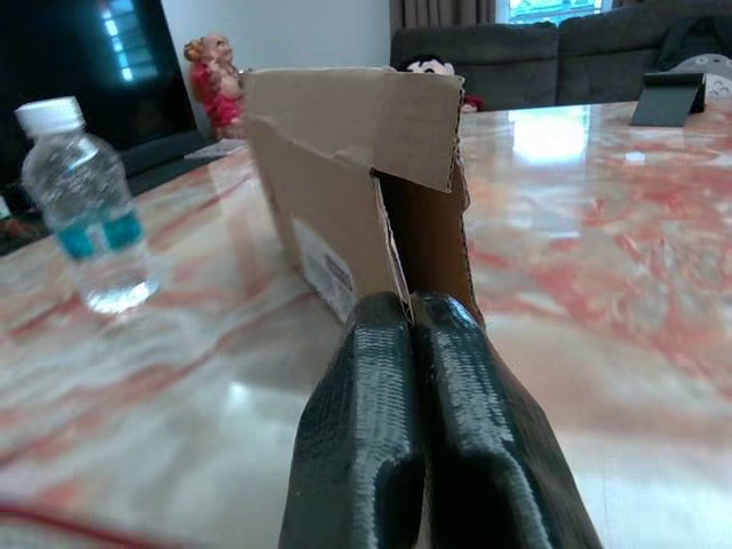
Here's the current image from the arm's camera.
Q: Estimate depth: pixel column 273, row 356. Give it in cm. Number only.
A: 25
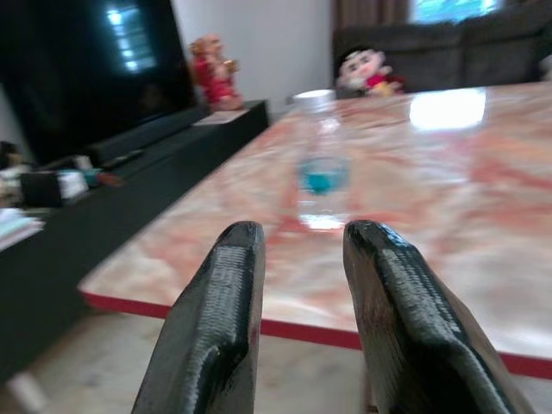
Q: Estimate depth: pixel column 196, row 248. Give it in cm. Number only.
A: 38
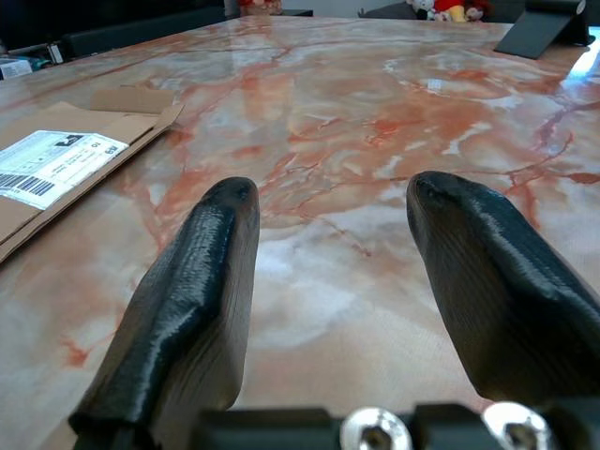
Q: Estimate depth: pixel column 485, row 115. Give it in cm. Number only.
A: 34
